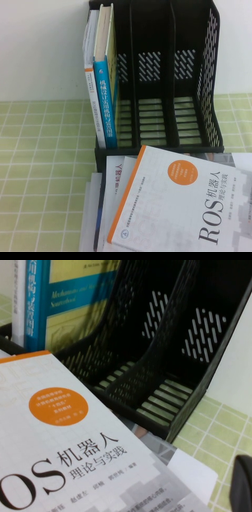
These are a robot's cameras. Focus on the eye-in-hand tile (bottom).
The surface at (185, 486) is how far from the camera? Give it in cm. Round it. 23 cm
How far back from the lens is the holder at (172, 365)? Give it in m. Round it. 0.51 m
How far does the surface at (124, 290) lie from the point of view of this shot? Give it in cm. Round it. 40 cm
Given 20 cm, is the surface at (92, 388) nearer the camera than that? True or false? false
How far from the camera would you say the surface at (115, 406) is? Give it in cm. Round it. 32 cm
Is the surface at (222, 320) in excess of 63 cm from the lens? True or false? false
